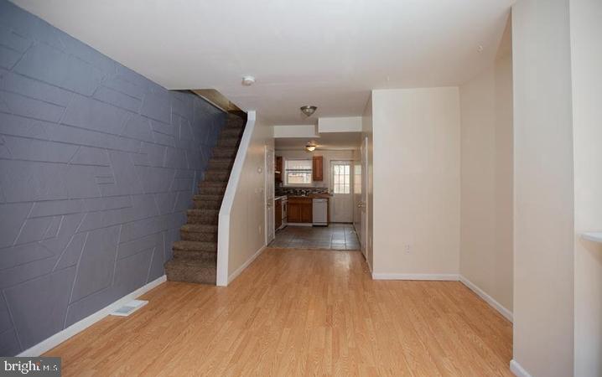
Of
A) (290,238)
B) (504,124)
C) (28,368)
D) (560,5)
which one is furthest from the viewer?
(290,238)

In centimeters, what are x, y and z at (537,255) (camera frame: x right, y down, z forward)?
(137, 39, 163)

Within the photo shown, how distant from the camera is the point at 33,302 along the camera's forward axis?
6.63 feet

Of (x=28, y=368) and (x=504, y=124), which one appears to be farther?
(x=504, y=124)

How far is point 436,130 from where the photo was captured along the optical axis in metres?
3.61

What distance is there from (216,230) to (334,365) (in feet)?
8.42

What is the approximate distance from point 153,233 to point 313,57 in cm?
271

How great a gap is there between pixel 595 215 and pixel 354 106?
3.38m

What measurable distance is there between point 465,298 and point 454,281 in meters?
0.54

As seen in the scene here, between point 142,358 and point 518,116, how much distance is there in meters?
3.05

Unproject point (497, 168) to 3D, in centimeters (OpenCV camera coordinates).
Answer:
(198, -20, 284)

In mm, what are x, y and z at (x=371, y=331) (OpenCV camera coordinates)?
(598, 1221, 2414)

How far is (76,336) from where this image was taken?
7.66 feet

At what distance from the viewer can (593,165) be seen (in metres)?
1.38

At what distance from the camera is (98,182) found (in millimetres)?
2582

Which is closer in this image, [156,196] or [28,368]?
[28,368]

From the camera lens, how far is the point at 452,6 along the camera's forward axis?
1.88m

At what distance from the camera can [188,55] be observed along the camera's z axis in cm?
261

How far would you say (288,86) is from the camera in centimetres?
345

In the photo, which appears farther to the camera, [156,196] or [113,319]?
[156,196]

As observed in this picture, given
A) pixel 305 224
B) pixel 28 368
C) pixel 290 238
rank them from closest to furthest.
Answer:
pixel 28 368
pixel 290 238
pixel 305 224

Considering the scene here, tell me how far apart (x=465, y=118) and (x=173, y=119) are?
12.3 feet

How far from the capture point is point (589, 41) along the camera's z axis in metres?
1.40
